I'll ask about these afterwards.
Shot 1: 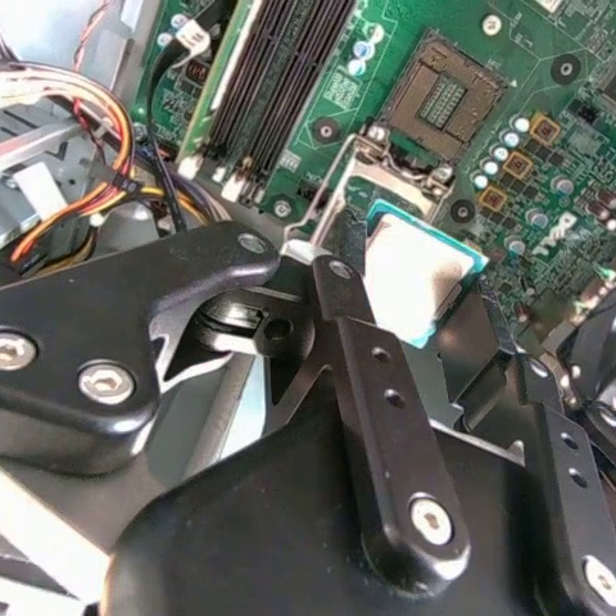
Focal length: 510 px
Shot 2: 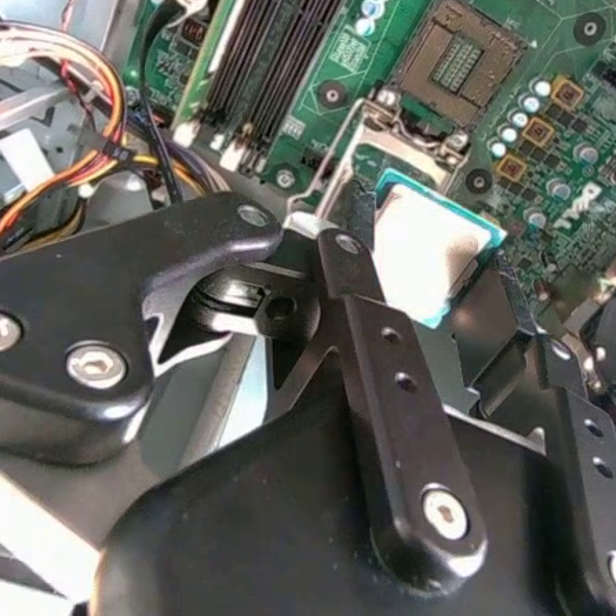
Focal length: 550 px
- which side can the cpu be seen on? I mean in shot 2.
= right
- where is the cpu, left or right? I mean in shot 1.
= right
